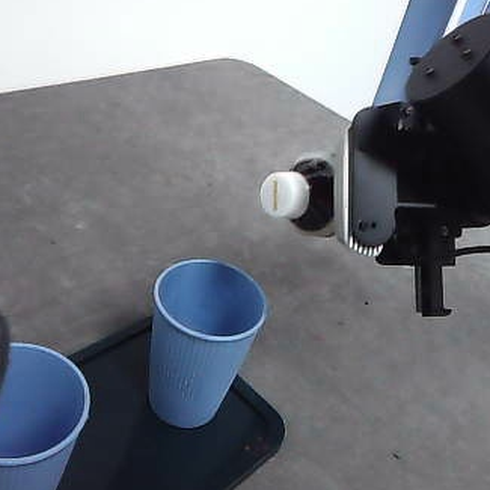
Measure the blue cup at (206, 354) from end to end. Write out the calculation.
True size ≈ 12.5 cm
Endpoints: (202, 424), (212, 261)
Size in pixels = √((212 − 202)² + (424 − 261)²) = 163 px
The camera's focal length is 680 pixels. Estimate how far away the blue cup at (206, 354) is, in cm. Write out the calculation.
Depth = focal length × true size ÷ size in pixels = 680 × 12.5 ÷ 163 = 52.1 cm
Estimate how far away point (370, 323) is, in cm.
71.1
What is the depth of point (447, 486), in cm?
55.8
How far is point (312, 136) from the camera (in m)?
1.068
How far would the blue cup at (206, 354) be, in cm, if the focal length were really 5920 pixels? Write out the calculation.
Depth = focal length × true size ÷ size in pixels = 5920 × 12.5 ÷ 163 = 454.0 cm
